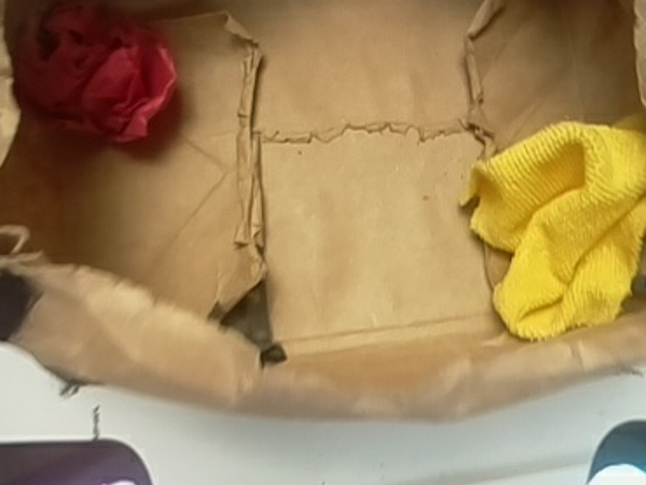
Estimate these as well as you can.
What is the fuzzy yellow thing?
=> It's a crumpled, ribbed cloth.
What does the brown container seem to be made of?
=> Brown paper
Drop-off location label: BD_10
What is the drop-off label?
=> The drop-off label is BD_10.
How much distance separates the camera from the yellow cloth at [575, 222]? Roughly is fine.
=> 204 mm.
What depth does the camera see the point at [84, 206] at? Roughly is fine.
=> 260 mm.
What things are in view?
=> There is a crumpled red object, a yellow cloth, an open brown paper container holding them, a white surface, and dark gripper tips at the bottom edge.
